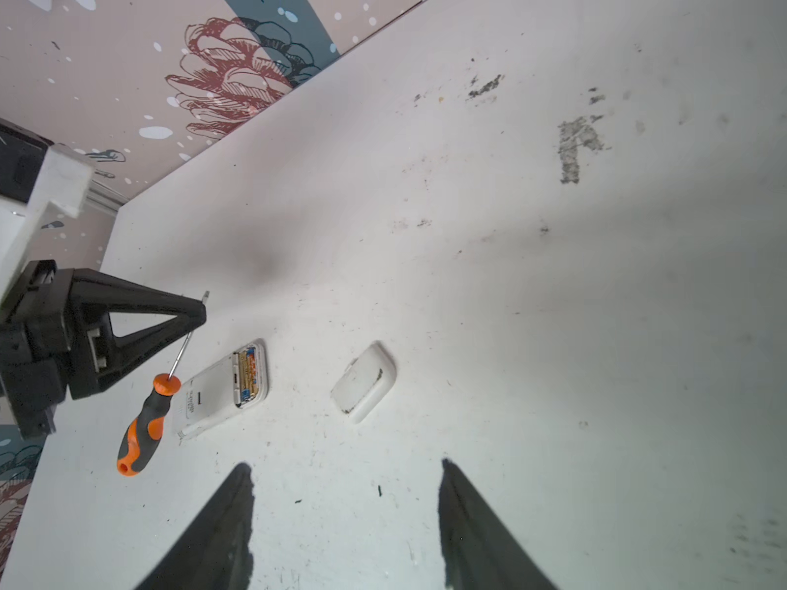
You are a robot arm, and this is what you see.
Prompt: Which thirds line would the remote control have to cross the centre of the frame to reach: right or left?
Response: right

Prompt: Swiping the remote control toward the gripper: left or right, from the camera's view?
Response: right

